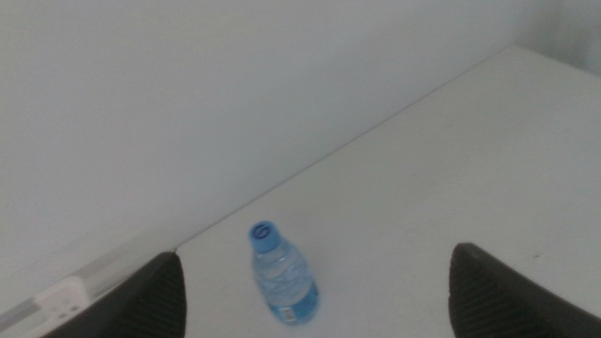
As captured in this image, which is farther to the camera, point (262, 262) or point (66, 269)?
point (66, 269)

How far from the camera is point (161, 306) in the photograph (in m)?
0.101

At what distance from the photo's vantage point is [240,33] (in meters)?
0.560

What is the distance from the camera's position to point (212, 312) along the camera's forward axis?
0.602 metres

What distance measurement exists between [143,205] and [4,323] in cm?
21.3

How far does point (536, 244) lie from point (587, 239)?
0.191 feet

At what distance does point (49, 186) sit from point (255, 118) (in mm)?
282

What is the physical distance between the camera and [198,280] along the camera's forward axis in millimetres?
647

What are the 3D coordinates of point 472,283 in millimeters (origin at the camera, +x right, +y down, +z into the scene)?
(41, 27, 104)

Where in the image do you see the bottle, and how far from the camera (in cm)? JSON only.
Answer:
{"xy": [282, 282], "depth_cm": 48.6}

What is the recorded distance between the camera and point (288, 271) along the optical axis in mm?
484

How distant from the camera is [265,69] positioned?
2.005 feet

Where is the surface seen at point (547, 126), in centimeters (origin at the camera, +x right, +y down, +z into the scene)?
(38.5, -6.7, 68.0)

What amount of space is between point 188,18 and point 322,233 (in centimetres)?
34.8

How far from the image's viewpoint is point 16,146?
0.496 metres

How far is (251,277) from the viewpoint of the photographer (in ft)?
2.061

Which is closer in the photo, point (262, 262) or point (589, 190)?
point (262, 262)

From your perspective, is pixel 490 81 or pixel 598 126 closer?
pixel 598 126
